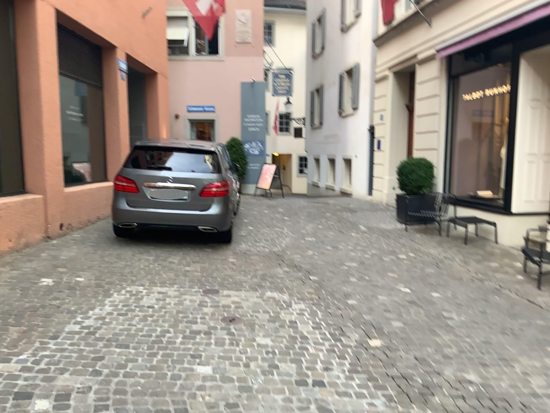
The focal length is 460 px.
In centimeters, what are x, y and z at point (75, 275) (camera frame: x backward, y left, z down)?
(-484, 207, 73)

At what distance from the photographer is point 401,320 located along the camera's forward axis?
4.32m

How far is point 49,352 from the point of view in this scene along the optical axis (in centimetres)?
306

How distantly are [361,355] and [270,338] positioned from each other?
72 centimetres

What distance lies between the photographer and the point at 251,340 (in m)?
3.61

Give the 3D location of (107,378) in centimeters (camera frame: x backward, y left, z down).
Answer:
(-281, 100, 106)

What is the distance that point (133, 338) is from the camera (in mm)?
3439

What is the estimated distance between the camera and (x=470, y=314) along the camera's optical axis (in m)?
4.64

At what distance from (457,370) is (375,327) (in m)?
0.84

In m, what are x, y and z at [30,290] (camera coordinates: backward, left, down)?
(-4.25, 2.24, 0.78)

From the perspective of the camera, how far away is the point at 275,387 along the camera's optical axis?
291cm

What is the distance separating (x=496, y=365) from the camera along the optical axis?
354 cm

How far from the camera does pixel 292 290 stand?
4.95 m

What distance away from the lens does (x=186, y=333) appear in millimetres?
3609
